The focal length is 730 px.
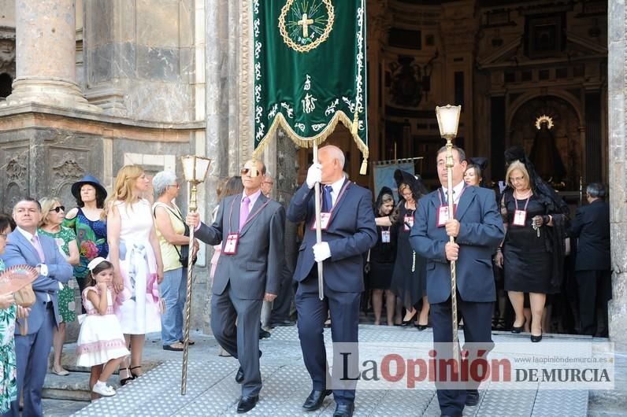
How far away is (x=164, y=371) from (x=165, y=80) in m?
4.17

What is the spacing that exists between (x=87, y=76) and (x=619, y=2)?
6291mm

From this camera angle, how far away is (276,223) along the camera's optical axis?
5.71 metres

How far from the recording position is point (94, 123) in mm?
8570

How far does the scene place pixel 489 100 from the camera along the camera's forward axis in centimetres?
2044

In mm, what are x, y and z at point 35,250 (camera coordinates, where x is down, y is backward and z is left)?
(315, -5488, 2082)

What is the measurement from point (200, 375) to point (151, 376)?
416mm

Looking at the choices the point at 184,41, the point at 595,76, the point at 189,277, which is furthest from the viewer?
the point at 595,76

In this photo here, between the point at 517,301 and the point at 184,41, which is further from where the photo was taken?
the point at 184,41

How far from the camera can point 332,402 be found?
558cm

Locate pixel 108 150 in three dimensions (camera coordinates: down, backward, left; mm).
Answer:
(-693, -8789, 2457)

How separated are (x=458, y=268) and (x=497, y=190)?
9.35 meters

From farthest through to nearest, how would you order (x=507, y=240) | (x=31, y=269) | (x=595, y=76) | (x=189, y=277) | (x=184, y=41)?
(x=595, y=76) > (x=184, y=41) > (x=507, y=240) > (x=189, y=277) > (x=31, y=269)

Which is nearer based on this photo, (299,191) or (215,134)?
(299,191)

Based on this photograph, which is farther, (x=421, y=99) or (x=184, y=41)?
(x=421, y=99)

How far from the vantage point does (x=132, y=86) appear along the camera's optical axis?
916 centimetres

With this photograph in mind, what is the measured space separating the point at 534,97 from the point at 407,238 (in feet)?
43.3

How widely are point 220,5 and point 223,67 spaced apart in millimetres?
751

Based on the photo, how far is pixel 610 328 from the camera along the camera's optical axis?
23.8 feet

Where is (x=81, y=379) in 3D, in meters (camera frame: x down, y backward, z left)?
(1.53, -6.57, 2.08)

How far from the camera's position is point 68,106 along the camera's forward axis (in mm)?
8273

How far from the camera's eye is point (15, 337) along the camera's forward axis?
5.27 meters

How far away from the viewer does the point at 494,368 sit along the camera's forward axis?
6395 mm
